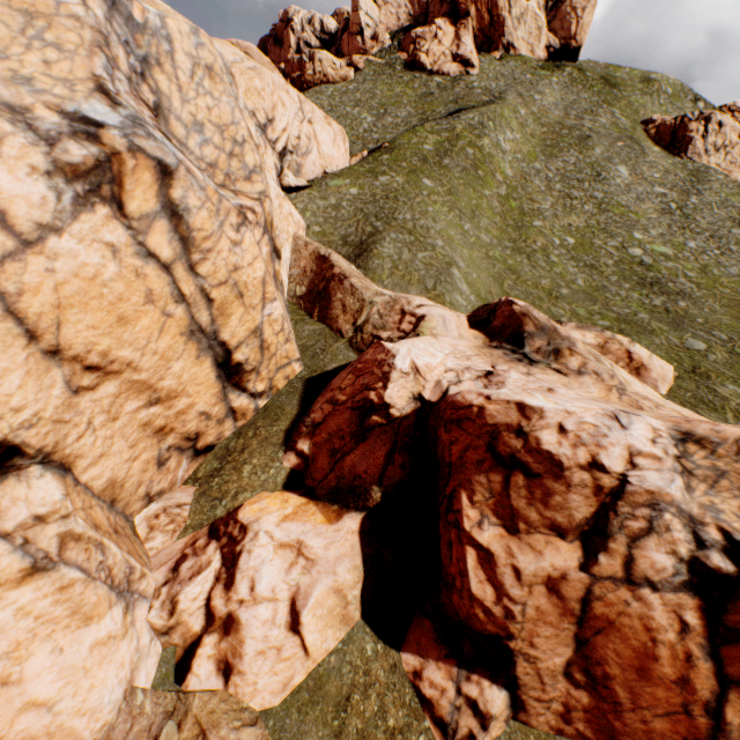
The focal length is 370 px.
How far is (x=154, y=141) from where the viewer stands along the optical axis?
32.5 feet

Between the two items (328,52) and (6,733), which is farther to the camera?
(328,52)

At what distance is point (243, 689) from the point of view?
1009 cm

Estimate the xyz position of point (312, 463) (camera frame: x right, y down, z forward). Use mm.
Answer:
(-2405, 3911, 15547)

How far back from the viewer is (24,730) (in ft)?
28.1

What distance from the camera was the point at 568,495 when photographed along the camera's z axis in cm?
1072

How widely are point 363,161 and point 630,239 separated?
2689cm

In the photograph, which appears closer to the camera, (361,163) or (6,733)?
(6,733)

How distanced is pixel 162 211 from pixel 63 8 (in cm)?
492

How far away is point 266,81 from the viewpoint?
25.9m

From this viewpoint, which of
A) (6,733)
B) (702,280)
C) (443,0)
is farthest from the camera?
(443,0)

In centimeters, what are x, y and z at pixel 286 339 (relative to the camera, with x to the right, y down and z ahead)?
(-411, -150, 1812)

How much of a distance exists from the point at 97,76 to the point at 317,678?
56.3ft

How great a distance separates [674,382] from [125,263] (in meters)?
27.9

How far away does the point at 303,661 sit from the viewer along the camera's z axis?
35.2 feet

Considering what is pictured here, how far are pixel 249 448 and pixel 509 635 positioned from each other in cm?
1158

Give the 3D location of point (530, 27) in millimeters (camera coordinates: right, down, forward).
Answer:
(28160, -60284, 65062)

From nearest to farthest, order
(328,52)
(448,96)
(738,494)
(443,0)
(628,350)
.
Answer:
1. (738,494)
2. (628,350)
3. (448,96)
4. (443,0)
5. (328,52)

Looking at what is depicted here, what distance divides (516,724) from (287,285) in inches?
898

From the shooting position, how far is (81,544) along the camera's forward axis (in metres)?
9.49

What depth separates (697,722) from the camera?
29.3ft

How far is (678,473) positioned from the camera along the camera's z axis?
35.2 ft
